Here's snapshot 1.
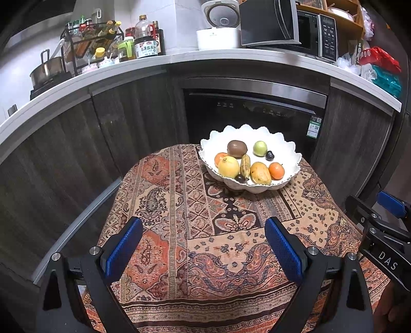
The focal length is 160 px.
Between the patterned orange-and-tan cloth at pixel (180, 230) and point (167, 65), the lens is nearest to the patterned orange-and-tan cloth at pixel (180, 230).
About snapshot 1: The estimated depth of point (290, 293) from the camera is 18 cm.
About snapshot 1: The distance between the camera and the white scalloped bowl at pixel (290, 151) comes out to 41 cm.
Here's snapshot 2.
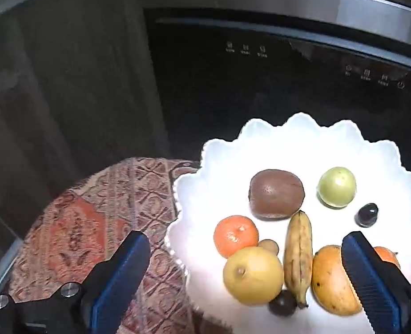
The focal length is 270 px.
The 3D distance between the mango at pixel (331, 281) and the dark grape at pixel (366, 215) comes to 10 cm.
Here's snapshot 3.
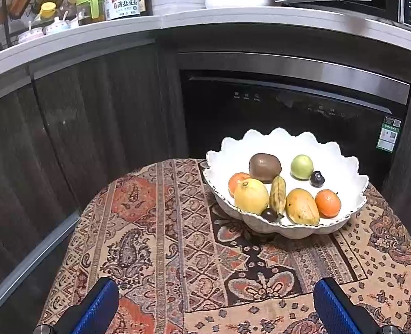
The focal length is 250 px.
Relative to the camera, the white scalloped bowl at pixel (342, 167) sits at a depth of 44 cm.
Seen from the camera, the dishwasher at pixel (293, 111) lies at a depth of 58 cm.
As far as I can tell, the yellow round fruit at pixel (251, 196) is 37 cm from the camera.
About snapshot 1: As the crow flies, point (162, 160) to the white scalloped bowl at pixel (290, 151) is 41 cm.
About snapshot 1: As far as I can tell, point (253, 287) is 21 cm from the camera.
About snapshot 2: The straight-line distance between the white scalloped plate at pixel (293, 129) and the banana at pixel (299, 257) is 16 cm.
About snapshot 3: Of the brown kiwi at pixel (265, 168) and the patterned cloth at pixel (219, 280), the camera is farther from the brown kiwi.
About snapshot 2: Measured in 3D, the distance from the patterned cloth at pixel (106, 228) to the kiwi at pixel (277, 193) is 21 cm.
